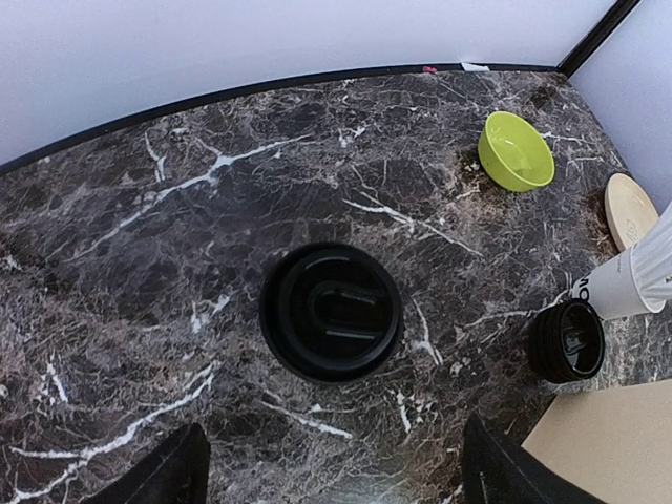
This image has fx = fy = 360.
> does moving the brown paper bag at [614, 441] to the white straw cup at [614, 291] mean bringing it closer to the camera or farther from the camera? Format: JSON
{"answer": "farther"}
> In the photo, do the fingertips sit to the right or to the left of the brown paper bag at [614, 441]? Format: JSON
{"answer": "left"}
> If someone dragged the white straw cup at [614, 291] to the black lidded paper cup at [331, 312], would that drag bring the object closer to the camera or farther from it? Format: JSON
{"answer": "closer"}
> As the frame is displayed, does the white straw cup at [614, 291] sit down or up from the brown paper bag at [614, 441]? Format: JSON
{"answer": "up"}
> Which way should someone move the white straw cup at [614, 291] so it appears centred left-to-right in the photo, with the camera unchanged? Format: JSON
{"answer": "left"}
